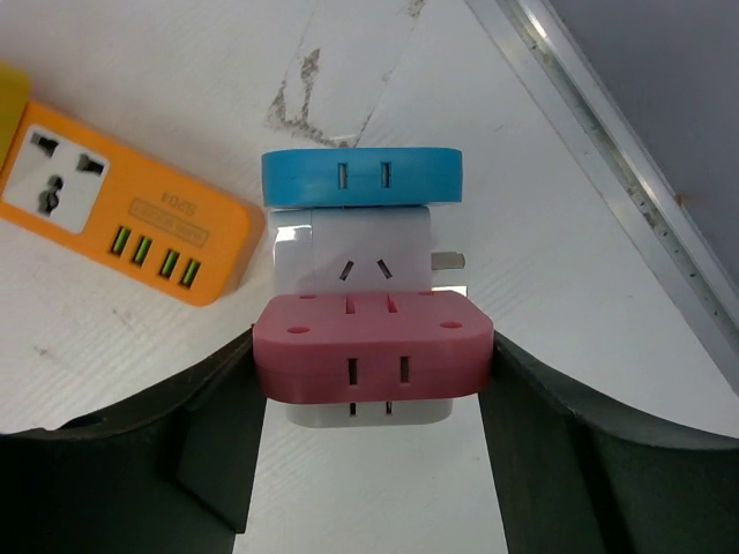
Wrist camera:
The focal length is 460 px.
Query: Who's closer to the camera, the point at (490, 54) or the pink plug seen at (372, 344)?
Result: the pink plug seen at (372, 344)
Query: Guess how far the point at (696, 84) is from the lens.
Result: 0.217 meters
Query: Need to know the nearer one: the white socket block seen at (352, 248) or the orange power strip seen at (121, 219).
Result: the white socket block
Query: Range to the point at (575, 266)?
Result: 0.231 meters
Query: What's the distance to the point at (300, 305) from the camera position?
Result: 0.142 meters
